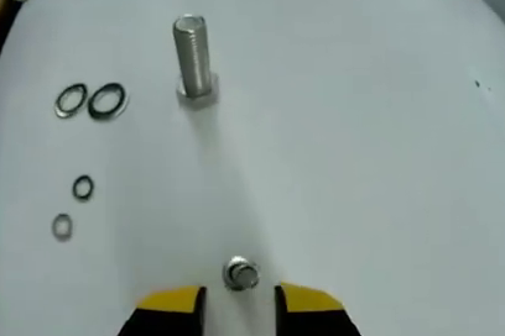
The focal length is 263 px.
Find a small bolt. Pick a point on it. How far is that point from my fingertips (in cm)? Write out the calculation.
Where the fingertips would meet: at (238, 290), depth ≈ 12.5 cm
Small bolt: at (240, 273), depth ≈ 14.6 cm
Ahead = object depth − fingertip depth = 14.6 − 12.5 = 2.1 cm
Right of the fingertips ≈ 0.2 cm
Down from the fingertips ≈ -0.2 cm
Straight-line distance = √(ahead² + right² + down²) = √(2.1² + 0.2² + (-0.2)²) = 2.1 cm
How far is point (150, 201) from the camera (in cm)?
16.1
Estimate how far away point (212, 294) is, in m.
0.14
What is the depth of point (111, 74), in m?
0.20
